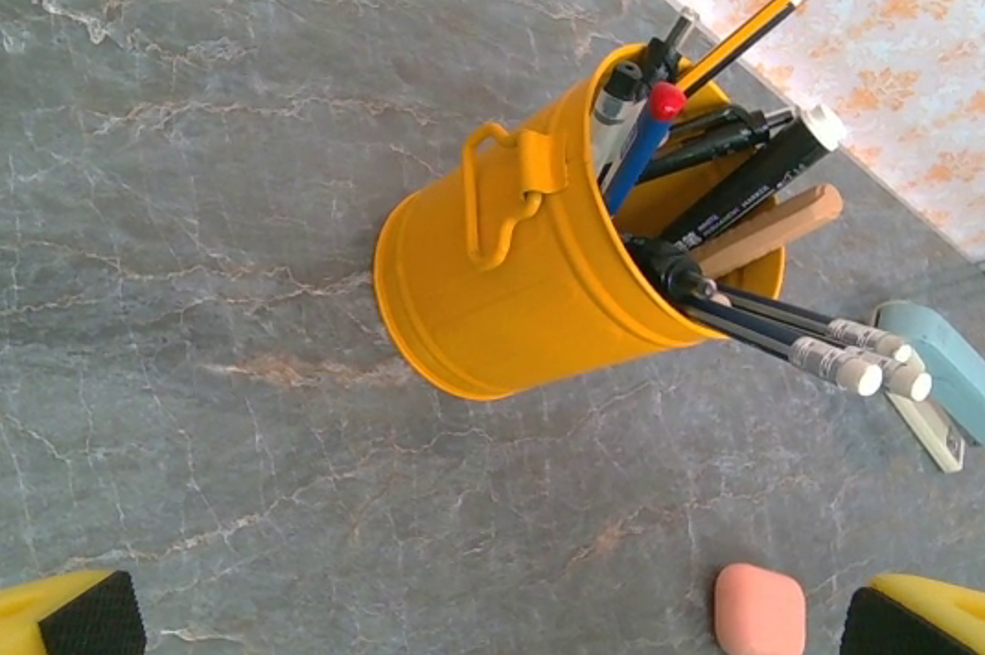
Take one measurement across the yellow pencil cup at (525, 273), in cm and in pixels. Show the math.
True size ≈ 13.7 cm
Opposite edges: (398, 345), (735, 156)
Size in the image = √((735 − 398)² + (345 − 156)²) = 386 px
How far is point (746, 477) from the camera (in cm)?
39.7
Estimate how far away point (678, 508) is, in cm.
35.6
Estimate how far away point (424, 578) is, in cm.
26.0
